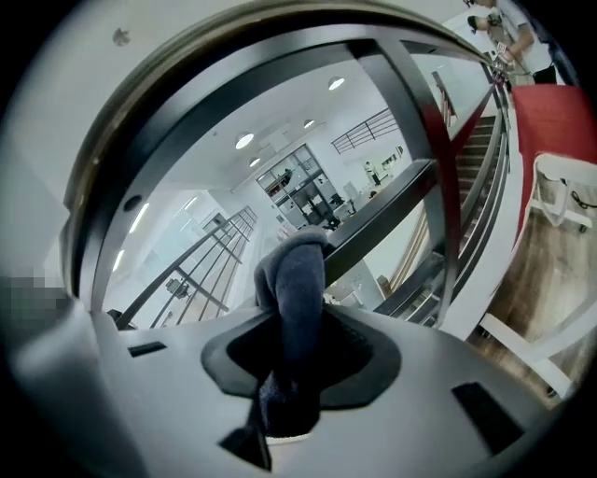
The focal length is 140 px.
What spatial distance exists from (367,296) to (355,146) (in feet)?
23.503

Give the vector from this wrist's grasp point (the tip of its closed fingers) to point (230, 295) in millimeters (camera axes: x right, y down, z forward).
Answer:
(-1077, 903, 1919)

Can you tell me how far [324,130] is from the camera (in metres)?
7.199

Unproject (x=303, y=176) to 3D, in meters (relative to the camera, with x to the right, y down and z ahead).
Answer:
(0.288, -3.680, 8.505)

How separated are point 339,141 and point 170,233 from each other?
368.36 inches

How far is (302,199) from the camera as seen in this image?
347.80 inches

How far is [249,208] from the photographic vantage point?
7.854 meters

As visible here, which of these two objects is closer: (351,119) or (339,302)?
(339,302)

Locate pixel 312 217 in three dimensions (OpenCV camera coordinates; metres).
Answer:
(0.915, -1.148, 9.202)

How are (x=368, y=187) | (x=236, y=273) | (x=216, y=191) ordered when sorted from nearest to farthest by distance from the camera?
1. (x=236, y=273)
2. (x=216, y=191)
3. (x=368, y=187)

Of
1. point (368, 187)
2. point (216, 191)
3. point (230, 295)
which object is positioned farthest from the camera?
point (368, 187)

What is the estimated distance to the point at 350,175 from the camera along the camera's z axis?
8326 millimetres

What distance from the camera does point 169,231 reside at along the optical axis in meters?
4.250

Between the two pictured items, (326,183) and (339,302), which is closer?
(339,302)

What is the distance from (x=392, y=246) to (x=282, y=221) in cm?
681.5

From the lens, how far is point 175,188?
2366mm

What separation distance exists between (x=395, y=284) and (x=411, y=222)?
1344mm

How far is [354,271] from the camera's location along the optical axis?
15.424ft

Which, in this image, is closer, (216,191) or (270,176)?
(216,191)

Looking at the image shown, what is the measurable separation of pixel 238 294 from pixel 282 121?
21.668ft

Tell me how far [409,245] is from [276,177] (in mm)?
7818

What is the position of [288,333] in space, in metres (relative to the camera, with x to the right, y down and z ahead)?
(-0.008, 0.076, 0.097)

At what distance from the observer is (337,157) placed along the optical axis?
26.130 ft

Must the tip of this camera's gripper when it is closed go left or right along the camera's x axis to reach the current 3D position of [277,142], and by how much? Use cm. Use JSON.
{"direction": "left", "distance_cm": 95.9}

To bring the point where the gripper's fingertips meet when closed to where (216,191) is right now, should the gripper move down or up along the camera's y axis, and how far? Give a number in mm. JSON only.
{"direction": "up", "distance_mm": 1781}

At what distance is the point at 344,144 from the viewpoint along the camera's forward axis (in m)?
6.942

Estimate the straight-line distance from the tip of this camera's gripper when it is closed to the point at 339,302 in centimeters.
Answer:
376.0
